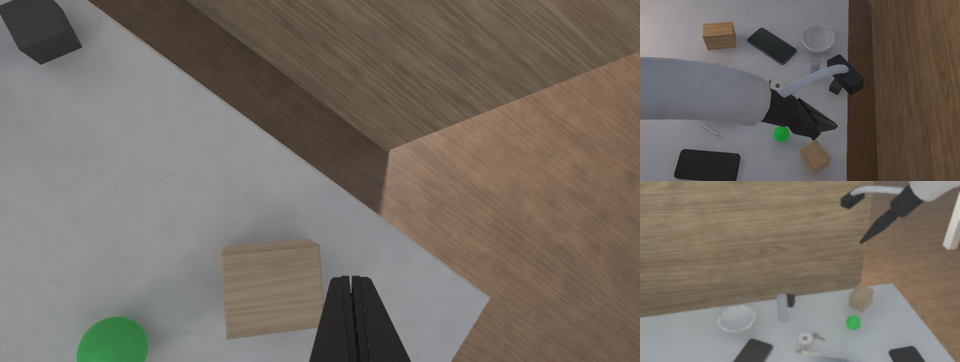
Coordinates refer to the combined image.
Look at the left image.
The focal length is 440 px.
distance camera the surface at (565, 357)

About 45.6 inches.

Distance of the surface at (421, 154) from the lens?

About 44.3 inches.

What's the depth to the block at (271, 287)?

About 10.1 inches.

